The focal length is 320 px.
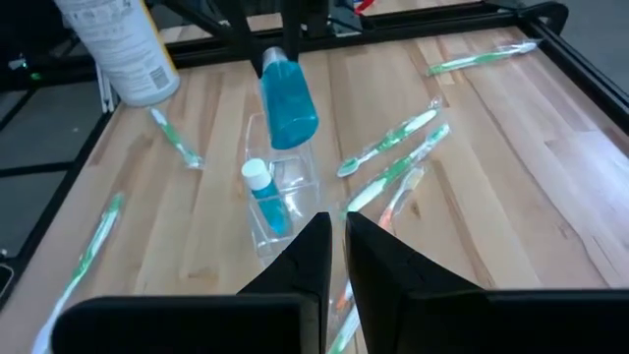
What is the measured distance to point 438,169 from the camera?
385mm

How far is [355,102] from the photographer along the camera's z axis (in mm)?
485

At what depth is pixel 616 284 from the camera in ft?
0.920

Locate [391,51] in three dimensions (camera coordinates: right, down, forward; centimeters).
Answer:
(14.3, -21.8, 56.4)

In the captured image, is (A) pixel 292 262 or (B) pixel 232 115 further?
(B) pixel 232 115

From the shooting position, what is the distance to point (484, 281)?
295mm

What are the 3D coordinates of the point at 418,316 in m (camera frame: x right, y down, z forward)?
(0.019, 0.025, 0.057)

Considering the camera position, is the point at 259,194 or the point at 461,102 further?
the point at 461,102

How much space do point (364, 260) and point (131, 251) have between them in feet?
1.158

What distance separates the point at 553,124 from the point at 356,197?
0.282m

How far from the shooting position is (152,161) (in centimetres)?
45.1

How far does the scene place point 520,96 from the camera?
1.480ft

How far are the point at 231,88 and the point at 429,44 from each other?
35.7cm

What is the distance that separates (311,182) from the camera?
0.395m

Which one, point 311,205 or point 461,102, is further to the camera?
point 461,102

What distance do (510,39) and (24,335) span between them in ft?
2.526

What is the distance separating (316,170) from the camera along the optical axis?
40.7 centimetres
